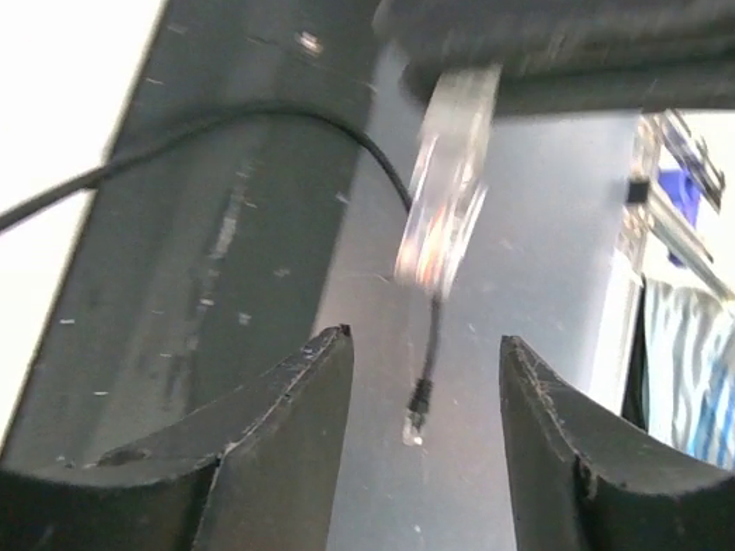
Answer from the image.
distance from the surface at (x=447, y=124) to the surface at (x=239, y=468) is roughly 0.055 m
distance from the surface at (x=114, y=86) to the surface at (x=77, y=66) is roughly 0.015 m
distance from the surface at (x=458, y=394) to the surface at (x=397, y=34) is roughly 0.393 m
The distance from the camera to the surface at (x=447, y=124) is 0.090 m.
Looking at the surface at (x=458, y=394) and the surface at (x=288, y=269), the camera sits closer to the surface at (x=288, y=269).
The surface at (x=77, y=66) lies at roughly 0.269 m from the camera.
